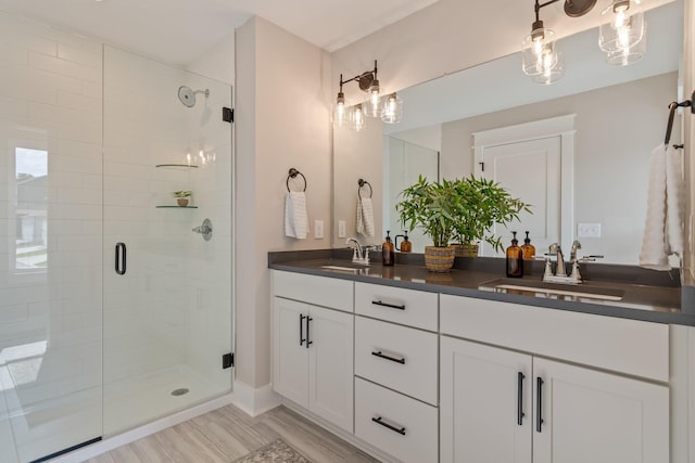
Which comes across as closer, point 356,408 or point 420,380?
point 420,380

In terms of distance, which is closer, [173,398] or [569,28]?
[569,28]

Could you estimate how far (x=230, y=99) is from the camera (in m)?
2.29

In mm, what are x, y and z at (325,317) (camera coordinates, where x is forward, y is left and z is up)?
(1816, 118, -454)

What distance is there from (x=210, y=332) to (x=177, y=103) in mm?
1592

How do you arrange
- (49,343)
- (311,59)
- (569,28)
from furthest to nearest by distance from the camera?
(311,59), (49,343), (569,28)

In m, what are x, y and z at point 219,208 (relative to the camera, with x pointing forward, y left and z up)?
(2.35, 0.88, 0.16)

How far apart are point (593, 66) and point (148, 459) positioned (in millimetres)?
2783

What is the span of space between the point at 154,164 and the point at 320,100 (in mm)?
1231

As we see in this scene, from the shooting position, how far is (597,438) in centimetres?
102

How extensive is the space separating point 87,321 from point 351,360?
1.63 m

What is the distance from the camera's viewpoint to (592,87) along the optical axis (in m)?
1.52

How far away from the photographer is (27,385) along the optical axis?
6.06 ft

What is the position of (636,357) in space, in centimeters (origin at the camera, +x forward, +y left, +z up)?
(96, -81, -35)

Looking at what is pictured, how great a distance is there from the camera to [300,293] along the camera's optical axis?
1973 millimetres

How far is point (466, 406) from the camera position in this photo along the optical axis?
128cm

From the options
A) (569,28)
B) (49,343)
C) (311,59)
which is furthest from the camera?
(311,59)

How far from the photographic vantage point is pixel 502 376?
46.8 inches

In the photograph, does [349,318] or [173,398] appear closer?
[349,318]

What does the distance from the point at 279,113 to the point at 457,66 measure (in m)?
1.12

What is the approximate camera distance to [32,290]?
6.31ft

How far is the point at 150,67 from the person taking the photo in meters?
2.11

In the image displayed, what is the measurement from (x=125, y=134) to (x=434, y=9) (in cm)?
200
